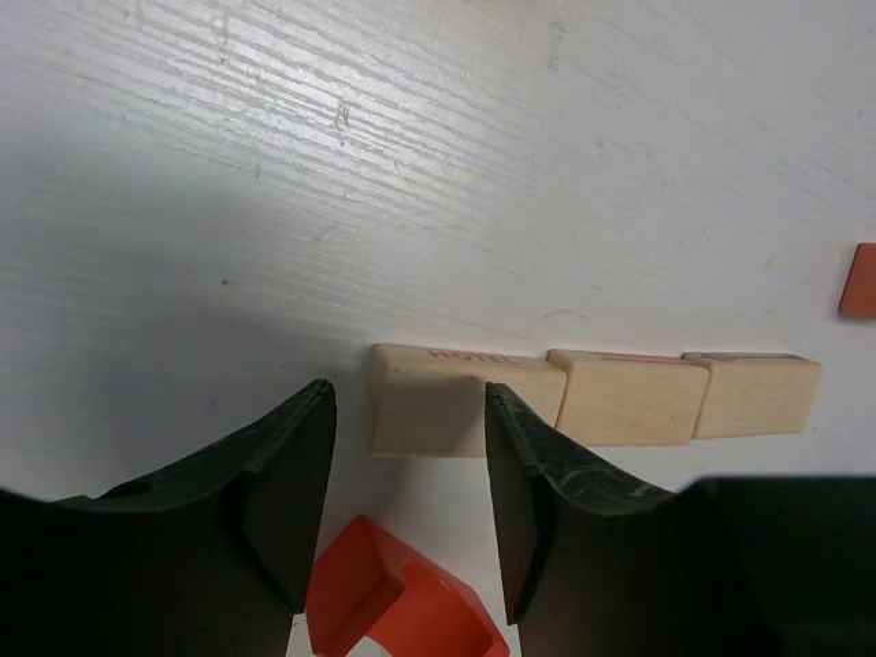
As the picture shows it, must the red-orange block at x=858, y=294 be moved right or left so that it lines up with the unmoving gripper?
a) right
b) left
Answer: b
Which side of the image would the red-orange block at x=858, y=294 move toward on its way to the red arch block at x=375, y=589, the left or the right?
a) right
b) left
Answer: b
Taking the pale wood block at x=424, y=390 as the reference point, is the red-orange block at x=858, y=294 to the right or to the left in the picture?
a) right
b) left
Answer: a
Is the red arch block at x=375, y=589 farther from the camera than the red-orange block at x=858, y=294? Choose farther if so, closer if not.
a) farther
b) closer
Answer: b
